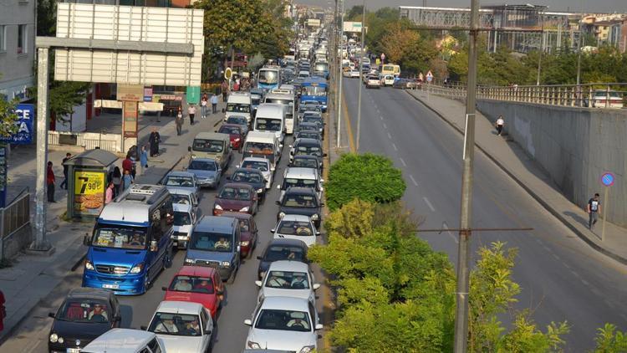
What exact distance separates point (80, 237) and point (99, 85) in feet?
112

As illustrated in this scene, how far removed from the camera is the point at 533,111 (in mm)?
55625

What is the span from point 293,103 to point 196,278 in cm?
3989

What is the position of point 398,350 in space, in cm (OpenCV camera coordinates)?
(122, 251, 1391)

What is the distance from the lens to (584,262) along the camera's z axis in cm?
3189

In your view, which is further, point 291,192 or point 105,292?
point 291,192

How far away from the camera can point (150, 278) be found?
2570 cm

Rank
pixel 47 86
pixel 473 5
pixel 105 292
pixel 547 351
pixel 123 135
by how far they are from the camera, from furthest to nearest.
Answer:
pixel 123 135
pixel 47 86
pixel 105 292
pixel 547 351
pixel 473 5

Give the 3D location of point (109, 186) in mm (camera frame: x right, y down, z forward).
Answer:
(-7230, 341, 34312)

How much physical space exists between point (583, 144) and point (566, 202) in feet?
9.14

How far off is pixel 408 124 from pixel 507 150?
11.6m

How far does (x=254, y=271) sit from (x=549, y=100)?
3096 centimetres

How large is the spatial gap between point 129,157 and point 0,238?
582 inches

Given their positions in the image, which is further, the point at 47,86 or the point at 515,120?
the point at 515,120

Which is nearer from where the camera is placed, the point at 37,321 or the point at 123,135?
the point at 37,321

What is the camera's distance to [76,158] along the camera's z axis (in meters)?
32.5

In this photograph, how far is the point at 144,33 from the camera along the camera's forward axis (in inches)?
1221

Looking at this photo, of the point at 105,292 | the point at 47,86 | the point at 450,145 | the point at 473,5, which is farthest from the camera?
the point at 450,145

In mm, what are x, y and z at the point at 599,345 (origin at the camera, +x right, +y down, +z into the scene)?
(3550, 2088, 11977)

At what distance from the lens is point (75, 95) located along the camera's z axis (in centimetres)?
4741

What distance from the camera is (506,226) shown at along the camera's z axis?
1455 inches

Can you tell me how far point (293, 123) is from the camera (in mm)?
62125

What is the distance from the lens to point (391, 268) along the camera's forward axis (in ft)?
64.8
